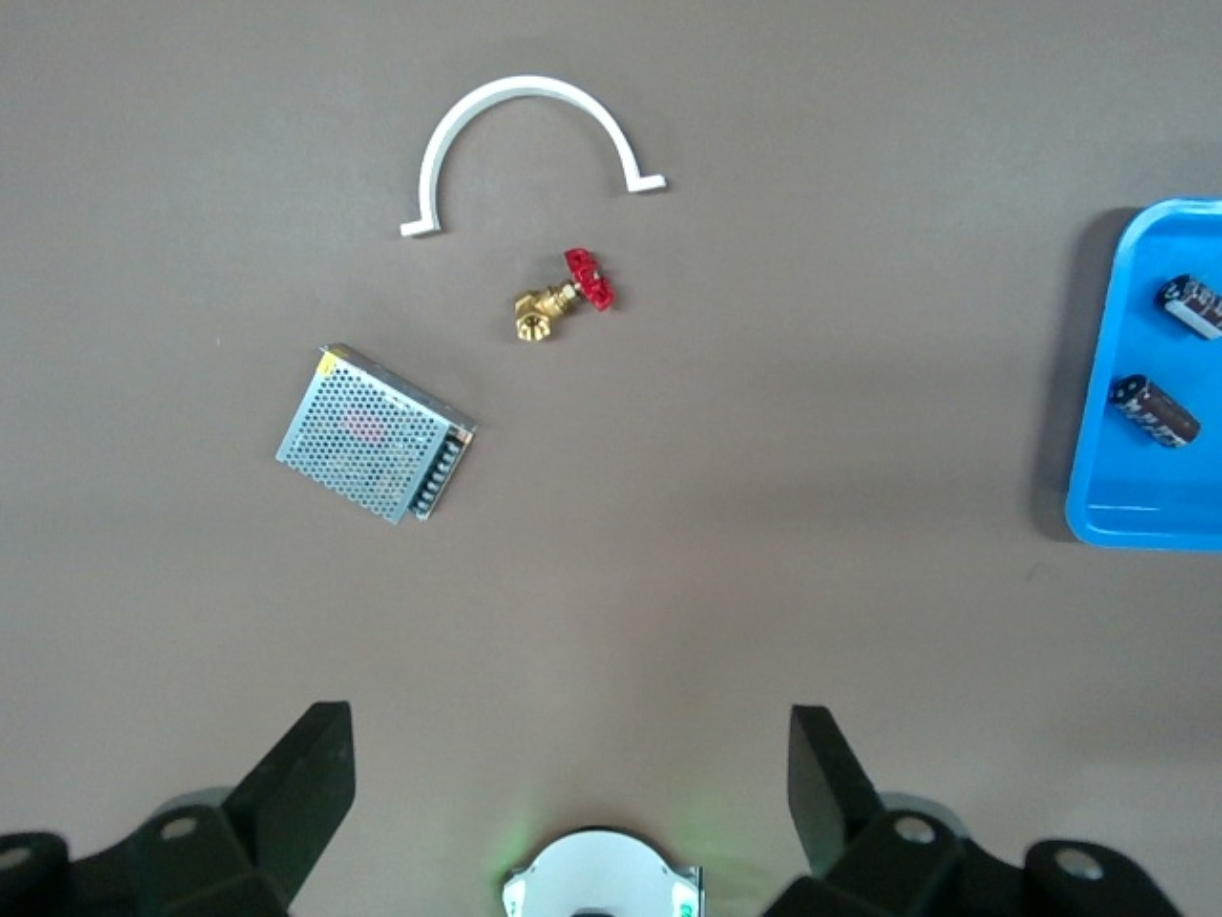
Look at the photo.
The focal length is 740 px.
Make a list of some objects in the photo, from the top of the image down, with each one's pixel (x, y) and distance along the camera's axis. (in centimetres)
brass valve: [537, 312]; 55.2 cm
black cylindrical capacitor: [1140, 400]; 55.9 cm
metal power supply: [361, 430]; 57.9 cm
blue plastic tray: [1125, 490]; 60.4 cm

